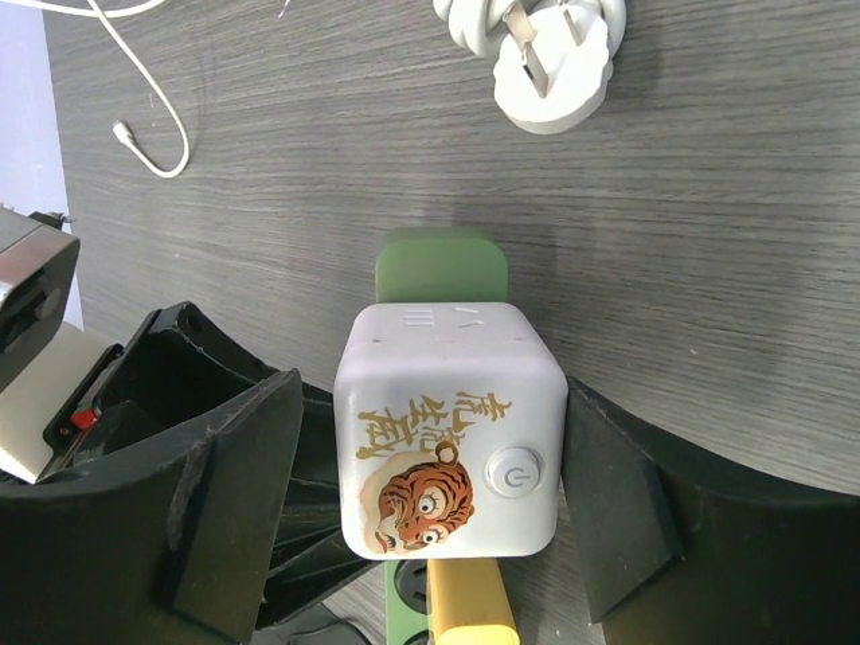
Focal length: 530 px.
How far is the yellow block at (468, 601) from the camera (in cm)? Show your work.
Real size ≈ 3.0 cm
Edges: (429, 603), (507, 601)
Apparent size = sqrt((507 - 429)^2 + (603 - 601)^2) = 78 px
Distance from the camera = focal length * real size / apparent size = 530 * 3.0 / 78 = 20.4 cm
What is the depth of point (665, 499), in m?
0.074
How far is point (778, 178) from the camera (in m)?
0.150
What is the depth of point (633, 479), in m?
0.086
